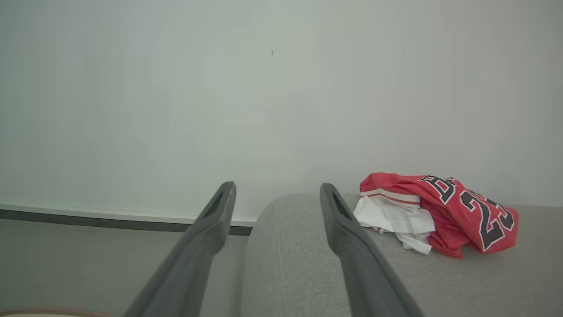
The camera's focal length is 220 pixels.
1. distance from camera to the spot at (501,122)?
65.3 centimeters from the camera.
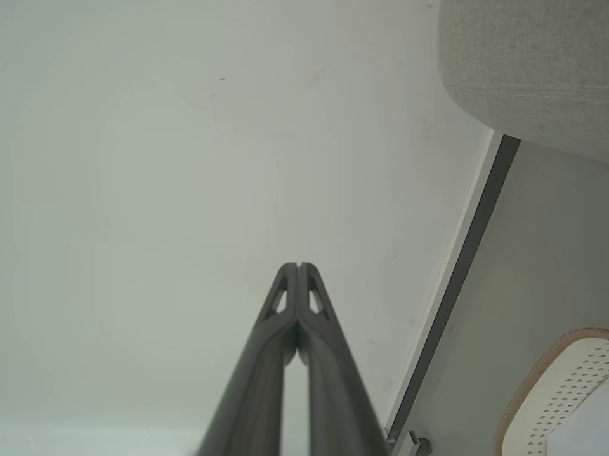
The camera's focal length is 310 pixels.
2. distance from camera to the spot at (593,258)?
46.6 centimeters from the camera.
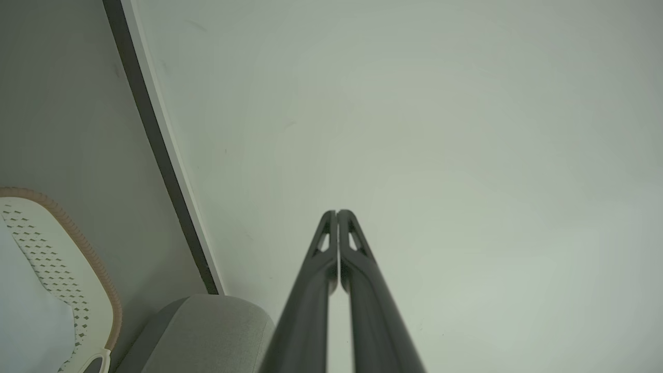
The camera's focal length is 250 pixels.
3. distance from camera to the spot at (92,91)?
48.9 centimeters from the camera.
